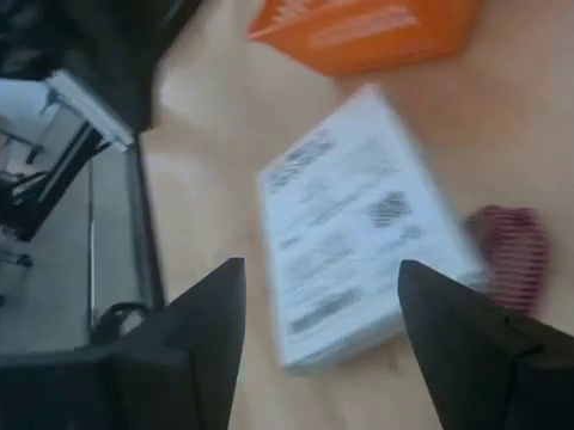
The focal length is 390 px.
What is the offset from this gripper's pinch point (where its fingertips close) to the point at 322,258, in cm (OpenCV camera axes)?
(0.0, 0.0, 5.4)

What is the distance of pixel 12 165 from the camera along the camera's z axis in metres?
3.693

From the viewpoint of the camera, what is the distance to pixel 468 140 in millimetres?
158

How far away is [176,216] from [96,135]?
316 mm

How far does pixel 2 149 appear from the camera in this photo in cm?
368.5

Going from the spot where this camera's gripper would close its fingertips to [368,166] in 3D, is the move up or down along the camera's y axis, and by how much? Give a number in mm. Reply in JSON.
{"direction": "up", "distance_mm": 39}

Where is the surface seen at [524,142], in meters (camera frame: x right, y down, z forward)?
(0.089, -0.027, 0.141)

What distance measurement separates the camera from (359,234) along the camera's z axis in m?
0.153

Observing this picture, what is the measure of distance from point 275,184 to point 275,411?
4.37 inches

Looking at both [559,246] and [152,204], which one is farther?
[152,204]

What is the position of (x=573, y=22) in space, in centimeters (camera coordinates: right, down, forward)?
(11.2, -7.5, 14.6)

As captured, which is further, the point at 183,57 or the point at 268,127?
the point at 183,57

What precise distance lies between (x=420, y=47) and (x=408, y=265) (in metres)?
0.129

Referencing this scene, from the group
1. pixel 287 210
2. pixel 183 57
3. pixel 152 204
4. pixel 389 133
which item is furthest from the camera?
pixel 183 57

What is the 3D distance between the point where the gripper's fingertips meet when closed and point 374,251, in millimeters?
39

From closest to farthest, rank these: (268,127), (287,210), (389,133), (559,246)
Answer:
(559,246), (389,133), (287,210), (268,127)

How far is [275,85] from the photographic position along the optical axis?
0.937 ft

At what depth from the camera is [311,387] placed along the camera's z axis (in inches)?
6.48

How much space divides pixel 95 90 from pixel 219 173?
0.982 feet

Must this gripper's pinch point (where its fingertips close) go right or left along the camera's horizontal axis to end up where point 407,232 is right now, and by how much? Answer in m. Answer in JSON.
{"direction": "right", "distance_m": 0.028}

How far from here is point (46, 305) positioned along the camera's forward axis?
2647 mm

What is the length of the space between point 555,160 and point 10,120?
4.421 m

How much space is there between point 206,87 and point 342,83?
0.186 meters

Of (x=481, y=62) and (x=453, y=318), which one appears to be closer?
(x=453, y=318)

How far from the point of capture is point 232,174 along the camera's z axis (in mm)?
278

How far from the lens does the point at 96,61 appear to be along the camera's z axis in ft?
0.727

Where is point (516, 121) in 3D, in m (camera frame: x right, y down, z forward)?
(0.089, -0.037, 0.147)
